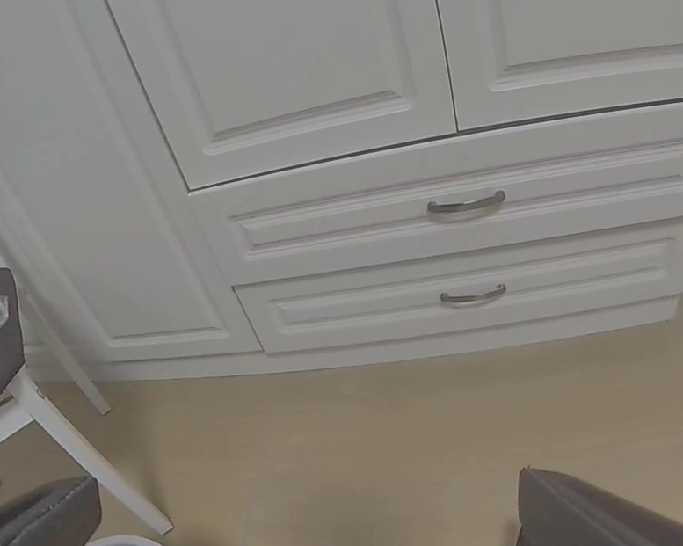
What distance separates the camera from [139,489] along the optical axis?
76.6 centimetres

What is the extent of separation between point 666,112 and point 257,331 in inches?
29.46

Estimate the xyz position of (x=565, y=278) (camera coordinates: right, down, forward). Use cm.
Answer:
(37.0, 1.0, 71.7)

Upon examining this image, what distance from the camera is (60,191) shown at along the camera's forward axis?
2.197ft

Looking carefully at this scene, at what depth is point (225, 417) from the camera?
34.37 inches

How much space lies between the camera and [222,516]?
0.701m

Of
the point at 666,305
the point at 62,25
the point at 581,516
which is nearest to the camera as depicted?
the point at 581,516

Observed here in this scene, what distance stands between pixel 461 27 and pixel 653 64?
0.264 metres

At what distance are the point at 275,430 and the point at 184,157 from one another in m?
0.514

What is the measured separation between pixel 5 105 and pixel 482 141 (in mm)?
711

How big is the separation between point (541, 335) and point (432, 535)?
40.9 centimetres

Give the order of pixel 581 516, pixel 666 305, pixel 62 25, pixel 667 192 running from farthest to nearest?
1. pixel 666 305
2. pixel 667 192
3. pixel 62 25
4. pixel 581 516

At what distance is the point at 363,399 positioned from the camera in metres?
0.839

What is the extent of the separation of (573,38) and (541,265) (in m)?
0.347

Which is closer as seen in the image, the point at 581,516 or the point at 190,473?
the point at 581,516

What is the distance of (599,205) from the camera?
612mm

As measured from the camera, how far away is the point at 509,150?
576mm

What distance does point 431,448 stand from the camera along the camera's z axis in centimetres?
72.6

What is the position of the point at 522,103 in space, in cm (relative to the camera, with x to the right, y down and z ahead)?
(23.7, -21.6, 55.0)

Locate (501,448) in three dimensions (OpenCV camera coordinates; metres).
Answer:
(0.260, 0.281, 0.695)

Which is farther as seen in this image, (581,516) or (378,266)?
(378,266)

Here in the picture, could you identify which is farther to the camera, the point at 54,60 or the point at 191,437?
the point at 191,437

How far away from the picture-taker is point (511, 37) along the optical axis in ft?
1.640
